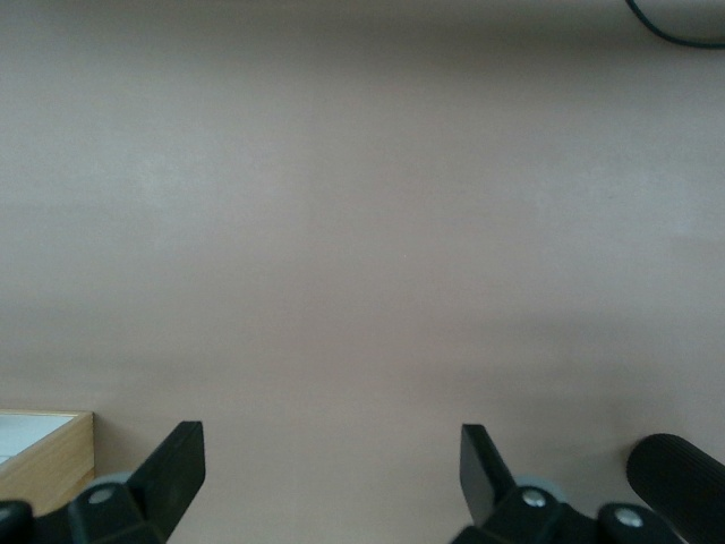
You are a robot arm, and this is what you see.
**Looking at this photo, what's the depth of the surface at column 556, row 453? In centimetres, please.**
roughly 57.1 cm

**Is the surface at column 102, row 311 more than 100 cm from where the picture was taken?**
nope

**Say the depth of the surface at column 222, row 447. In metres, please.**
roughly 0.567 m

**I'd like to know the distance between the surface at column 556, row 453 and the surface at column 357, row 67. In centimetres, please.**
roughly 55.3 cm

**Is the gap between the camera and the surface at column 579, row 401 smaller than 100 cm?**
yep

